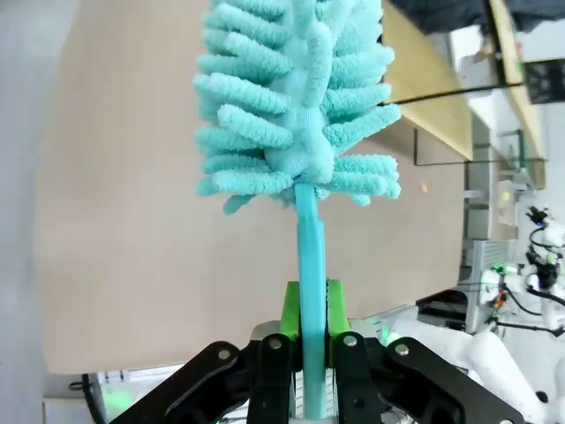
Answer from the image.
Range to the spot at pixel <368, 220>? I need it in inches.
26.3 inches
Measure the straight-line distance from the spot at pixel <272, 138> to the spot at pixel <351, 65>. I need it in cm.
4.1 centimetres
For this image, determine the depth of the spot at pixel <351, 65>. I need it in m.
0.105 metres
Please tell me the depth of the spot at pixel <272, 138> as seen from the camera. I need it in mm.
99 millimetres
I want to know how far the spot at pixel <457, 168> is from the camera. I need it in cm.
100.9 centimetres
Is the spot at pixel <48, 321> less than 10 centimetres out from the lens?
no
